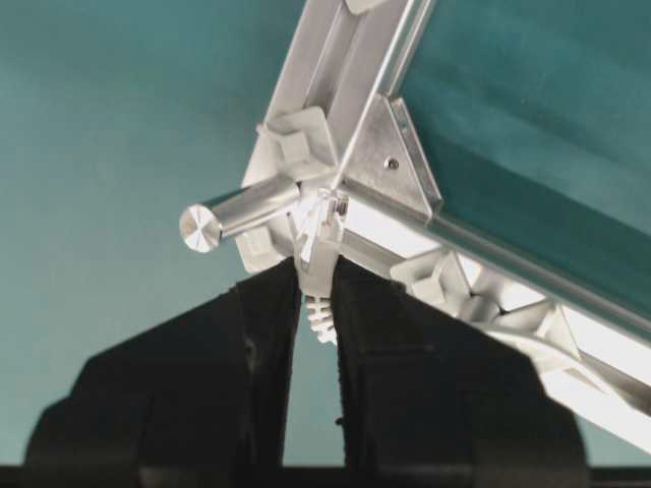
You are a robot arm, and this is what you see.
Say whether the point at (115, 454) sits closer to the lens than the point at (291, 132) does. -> Yes.
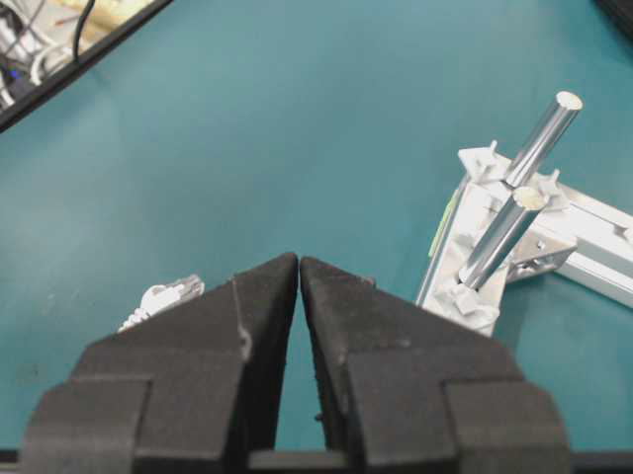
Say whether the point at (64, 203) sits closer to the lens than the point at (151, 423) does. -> No.
